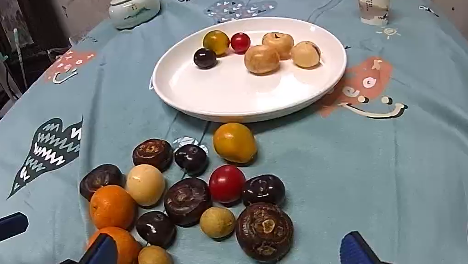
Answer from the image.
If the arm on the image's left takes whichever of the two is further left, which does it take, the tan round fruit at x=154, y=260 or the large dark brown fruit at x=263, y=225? the tan round fruit
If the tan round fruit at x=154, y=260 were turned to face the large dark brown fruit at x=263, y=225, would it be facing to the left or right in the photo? right
